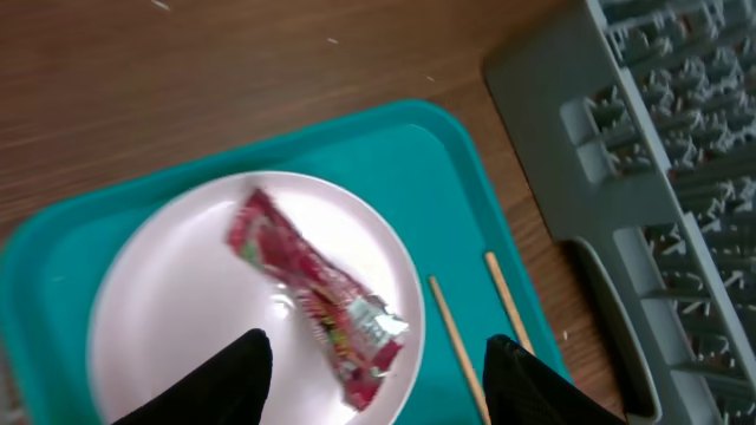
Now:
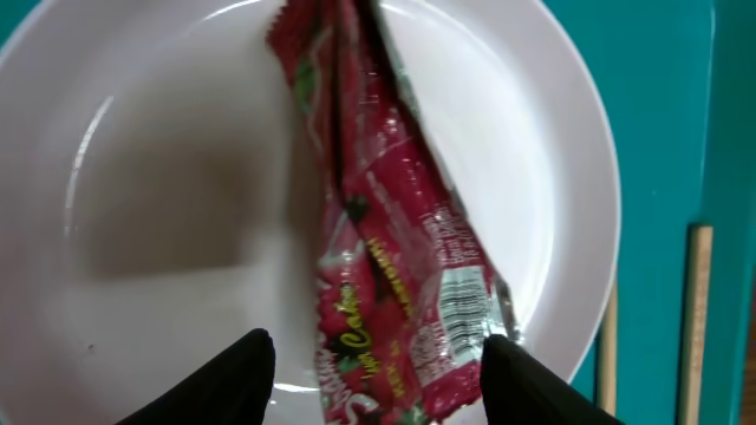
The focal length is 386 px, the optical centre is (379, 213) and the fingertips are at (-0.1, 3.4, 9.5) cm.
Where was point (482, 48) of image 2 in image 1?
[327, 205]
